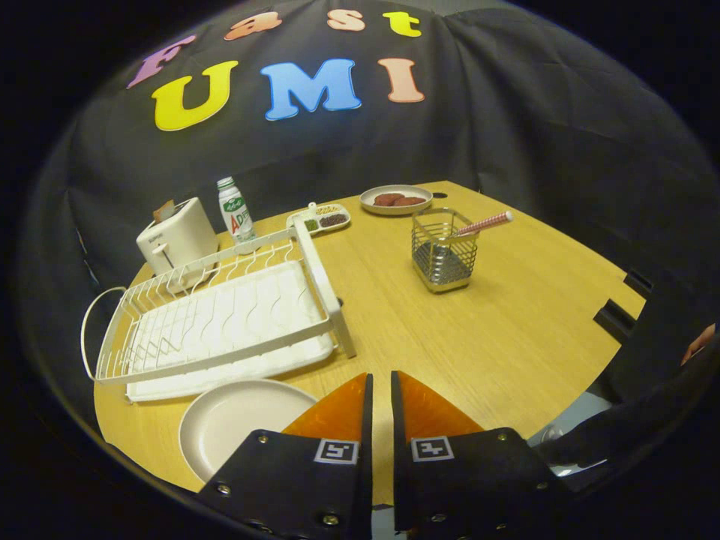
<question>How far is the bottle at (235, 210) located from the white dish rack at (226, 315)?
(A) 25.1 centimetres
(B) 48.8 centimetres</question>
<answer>(A)</answer>
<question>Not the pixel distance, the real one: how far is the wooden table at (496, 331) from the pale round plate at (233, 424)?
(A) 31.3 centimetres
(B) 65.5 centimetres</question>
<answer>(A)</answer>
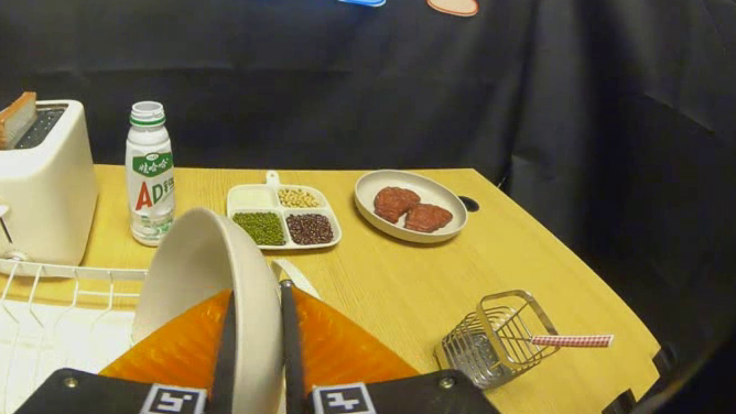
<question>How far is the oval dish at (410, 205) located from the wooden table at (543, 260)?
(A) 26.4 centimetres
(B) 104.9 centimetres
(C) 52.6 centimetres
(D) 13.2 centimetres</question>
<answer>(A)</answer>
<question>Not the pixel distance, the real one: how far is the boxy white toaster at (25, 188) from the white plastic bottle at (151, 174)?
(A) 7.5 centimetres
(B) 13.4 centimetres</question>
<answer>(B)</answer>
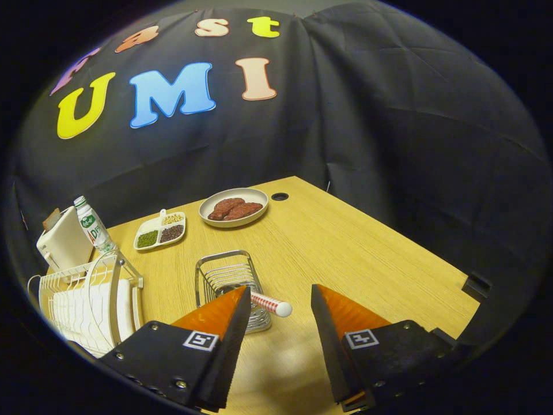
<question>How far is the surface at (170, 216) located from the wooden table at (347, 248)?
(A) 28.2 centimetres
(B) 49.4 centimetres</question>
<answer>(B)</answer>
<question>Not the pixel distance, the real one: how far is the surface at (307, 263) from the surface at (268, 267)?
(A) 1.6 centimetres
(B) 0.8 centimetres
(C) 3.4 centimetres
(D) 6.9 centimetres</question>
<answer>(D)</answer>
